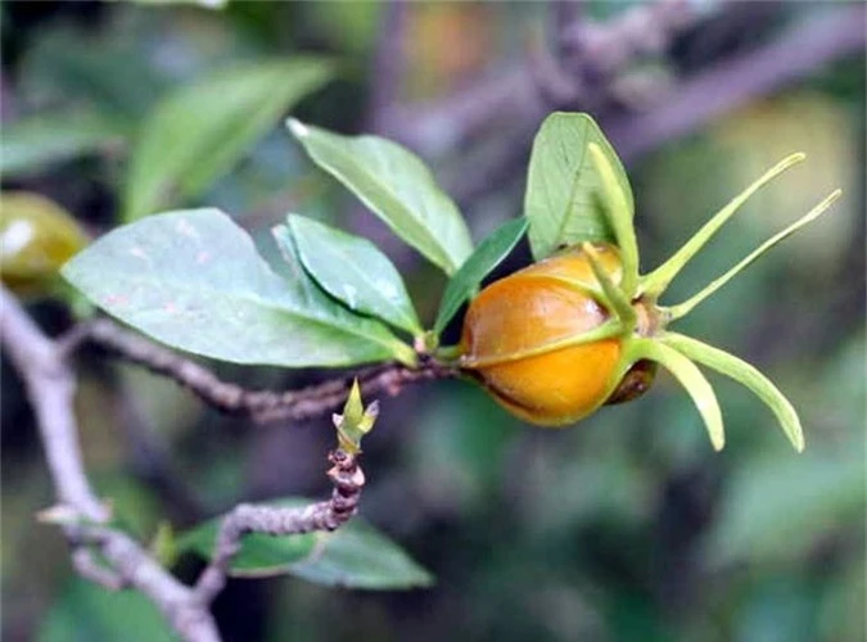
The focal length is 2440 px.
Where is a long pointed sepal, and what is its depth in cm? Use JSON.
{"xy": [708, 233], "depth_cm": 27.5}
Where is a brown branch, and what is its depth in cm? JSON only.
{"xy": [243, 396], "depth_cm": 32.9}
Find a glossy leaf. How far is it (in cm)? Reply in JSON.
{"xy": [220, 297], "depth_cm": 30.6}
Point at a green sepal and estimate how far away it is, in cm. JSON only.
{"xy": [618, 217], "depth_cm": 27.3}
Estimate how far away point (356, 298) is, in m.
0.310
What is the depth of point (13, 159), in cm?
40.4
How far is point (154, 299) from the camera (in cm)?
30.2
